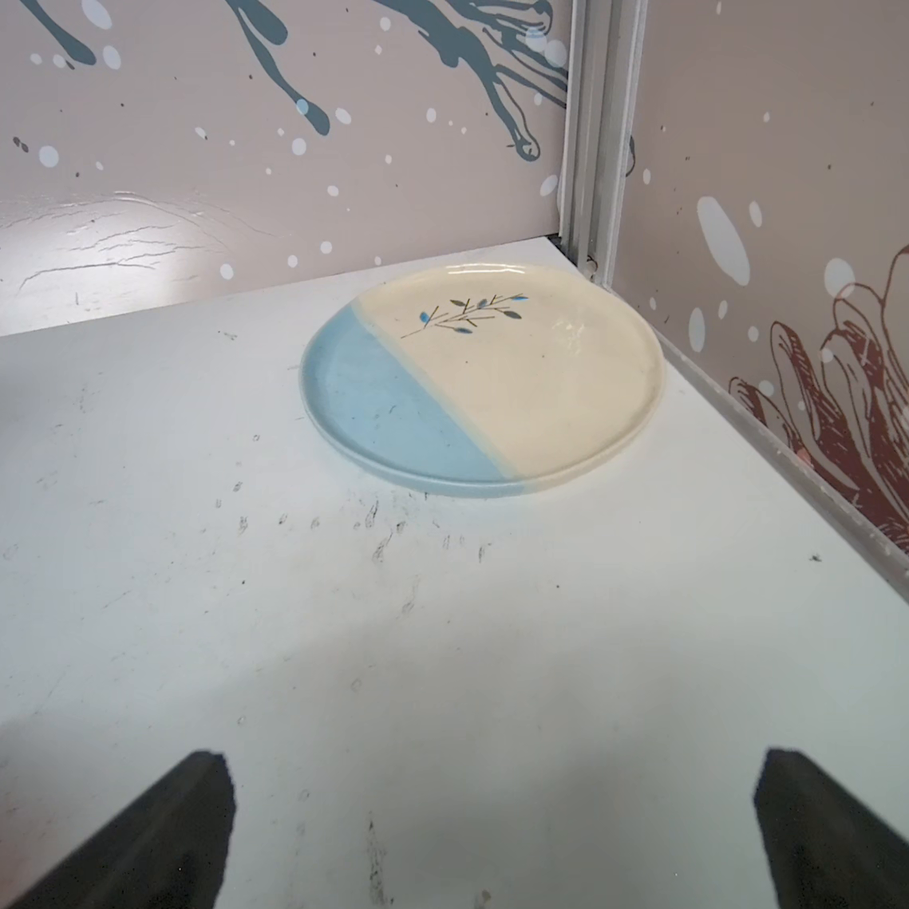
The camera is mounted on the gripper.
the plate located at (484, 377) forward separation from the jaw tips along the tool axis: 9.3 inches
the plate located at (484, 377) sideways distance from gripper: left 0.3 inches
